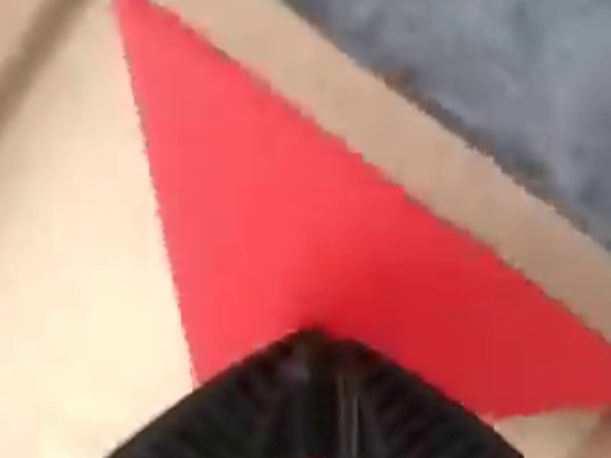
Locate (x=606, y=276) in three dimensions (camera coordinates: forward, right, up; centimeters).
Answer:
(12.0, 4.3, -0.7)

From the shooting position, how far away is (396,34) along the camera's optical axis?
0.118m

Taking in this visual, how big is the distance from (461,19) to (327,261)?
0.128 ft

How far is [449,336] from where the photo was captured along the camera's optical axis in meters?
0.126

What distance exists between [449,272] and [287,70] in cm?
3.7

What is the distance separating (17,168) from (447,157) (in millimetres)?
59

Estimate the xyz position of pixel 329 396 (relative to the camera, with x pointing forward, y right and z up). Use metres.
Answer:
(0.120, 0.003, -0.023)

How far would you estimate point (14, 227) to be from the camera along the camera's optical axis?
0.123 m

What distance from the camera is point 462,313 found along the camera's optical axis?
0.408 ft

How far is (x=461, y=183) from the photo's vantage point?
0.386 ft

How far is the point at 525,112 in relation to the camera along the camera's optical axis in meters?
0.121

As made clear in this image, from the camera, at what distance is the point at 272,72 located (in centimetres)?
11.2

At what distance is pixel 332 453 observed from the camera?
11.7cm

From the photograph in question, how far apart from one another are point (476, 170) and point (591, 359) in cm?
3.3

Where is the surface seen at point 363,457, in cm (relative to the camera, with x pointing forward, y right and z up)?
(11.1, 0.7, -2.9)

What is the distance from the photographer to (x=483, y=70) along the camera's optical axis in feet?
0.392

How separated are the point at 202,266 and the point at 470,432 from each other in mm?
45
